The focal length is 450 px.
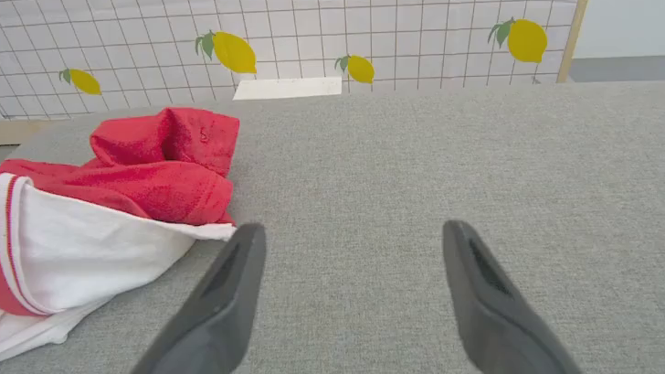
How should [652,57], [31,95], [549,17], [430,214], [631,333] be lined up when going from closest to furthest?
[631,333] → [430,214] → [549,17] → [31,95] → [652,57]

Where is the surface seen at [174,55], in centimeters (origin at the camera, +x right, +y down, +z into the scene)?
(-32.5, -27.3, 93.1)

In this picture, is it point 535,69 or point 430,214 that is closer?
point 430,214

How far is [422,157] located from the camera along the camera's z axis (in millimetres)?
336

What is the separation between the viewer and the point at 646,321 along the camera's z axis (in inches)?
8.54

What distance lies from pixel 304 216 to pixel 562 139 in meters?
0.210

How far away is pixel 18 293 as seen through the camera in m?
0.213

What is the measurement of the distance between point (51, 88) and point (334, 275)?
997 millimetres

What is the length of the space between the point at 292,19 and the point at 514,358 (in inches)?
35.05

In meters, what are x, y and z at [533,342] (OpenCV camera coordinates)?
(0.032, 0.025, 0.069)

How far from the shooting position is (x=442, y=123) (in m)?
0.375

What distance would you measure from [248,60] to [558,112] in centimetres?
69.3

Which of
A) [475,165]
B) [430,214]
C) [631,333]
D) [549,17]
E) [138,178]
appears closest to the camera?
[631,333]

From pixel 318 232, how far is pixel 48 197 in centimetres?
14.6

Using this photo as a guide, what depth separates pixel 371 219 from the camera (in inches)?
11.22

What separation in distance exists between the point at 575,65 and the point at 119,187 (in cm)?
118.7

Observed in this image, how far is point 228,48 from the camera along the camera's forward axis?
0.918 meters

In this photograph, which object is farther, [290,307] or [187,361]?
[290,307]

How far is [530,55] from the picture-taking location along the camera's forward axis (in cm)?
91.5

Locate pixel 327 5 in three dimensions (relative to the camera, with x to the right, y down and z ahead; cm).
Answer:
(-0.9, -34.8, 86.2)

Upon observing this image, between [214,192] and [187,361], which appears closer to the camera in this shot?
[187,361]

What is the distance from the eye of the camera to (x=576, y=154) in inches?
12.82

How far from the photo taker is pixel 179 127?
0.898 ft
